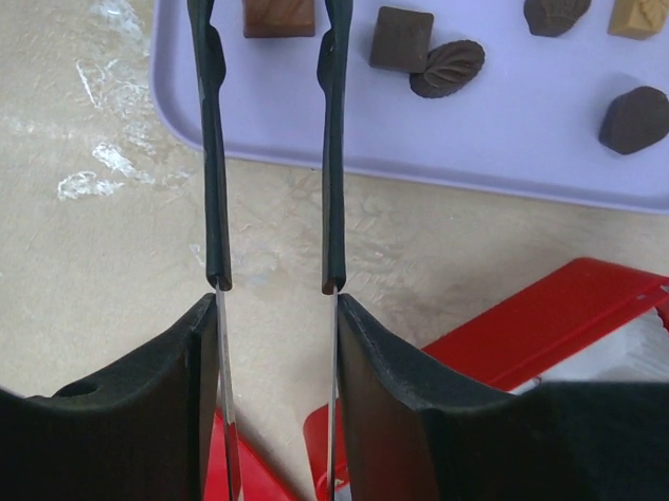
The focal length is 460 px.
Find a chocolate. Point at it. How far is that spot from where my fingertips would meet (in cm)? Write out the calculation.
Where the fingertips would meet: pixel (277, 302), depth ≈ 15.0 cm
Chocolate: pixel (639, 115), depth ≈ 22.9 cm
Forward = object depth − fingertip depth = 22.9 − 15.0 = 7.9 cm
Right of the fingertips ≈ 18.2 cm
Down from the fingertips ≈ -8.6 cm
Distance = √(forward² + right² + down²) = √(7.9² + 18.2² + (-8.6)²) = 21.6 cm
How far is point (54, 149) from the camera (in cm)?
23.2
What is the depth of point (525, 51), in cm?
23.7
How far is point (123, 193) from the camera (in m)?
0.238
